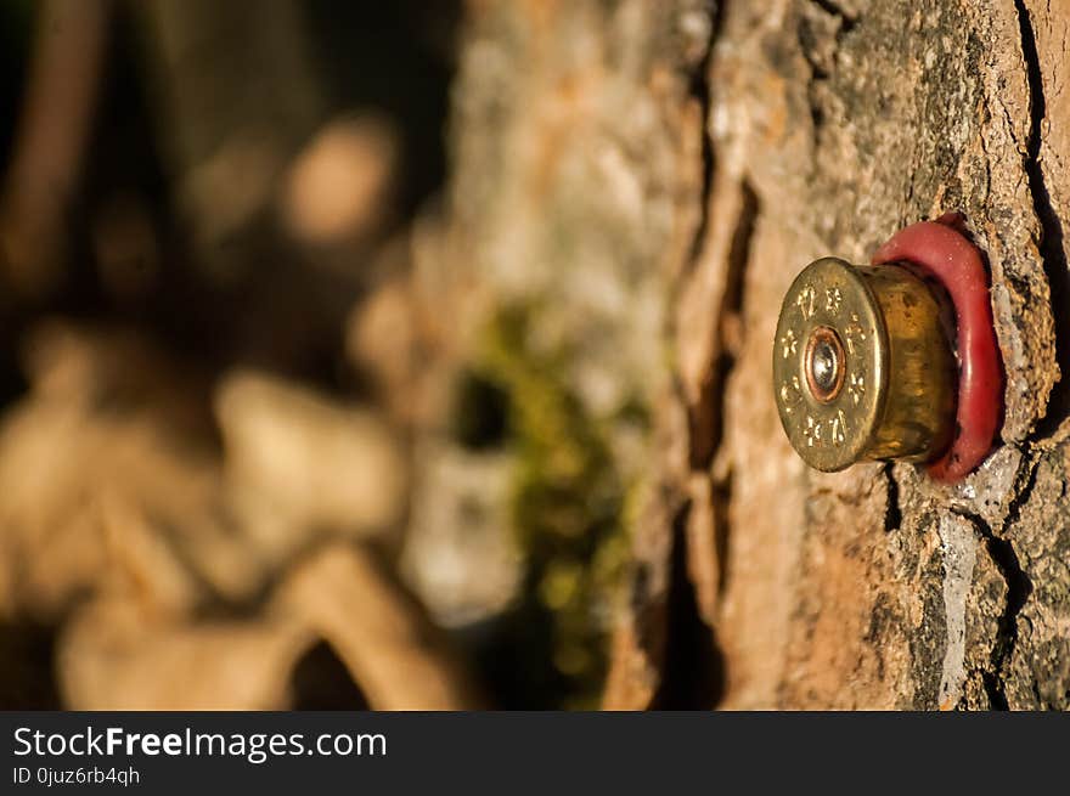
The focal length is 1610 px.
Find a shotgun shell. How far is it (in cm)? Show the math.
Location: (863, 365)
Endpoints: (851, 265), (876, 459)
Size in the image = sqrt((876 - 851)^2 + (459 - 265)^2) = 196 px
Actual size: about 2.0 cm
Distance = focal length * actual size / size in the image = 1610 * 2.0 / 196 = 16.4 cm
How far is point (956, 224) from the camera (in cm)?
17.5
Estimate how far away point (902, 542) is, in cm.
18.9
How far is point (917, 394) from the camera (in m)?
0.165
